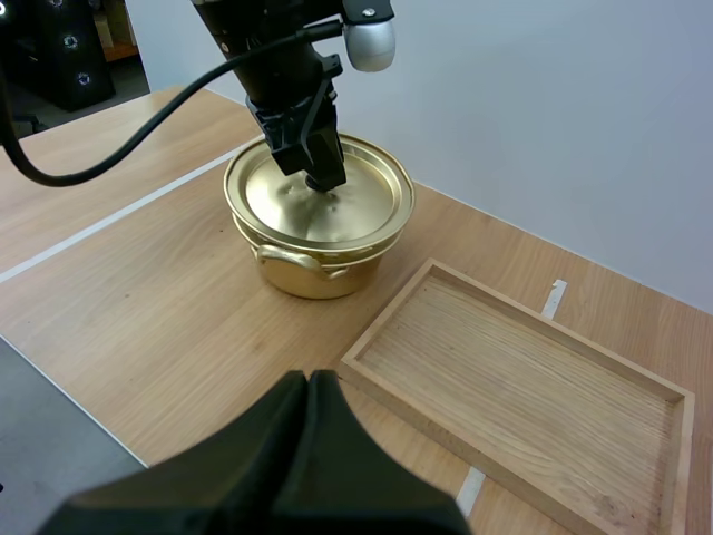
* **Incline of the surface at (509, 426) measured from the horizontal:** 0 degrees
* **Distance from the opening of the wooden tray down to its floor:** 15 millimetres
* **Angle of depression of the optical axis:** 45 degrees
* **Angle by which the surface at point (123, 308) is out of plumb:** 90 degrees
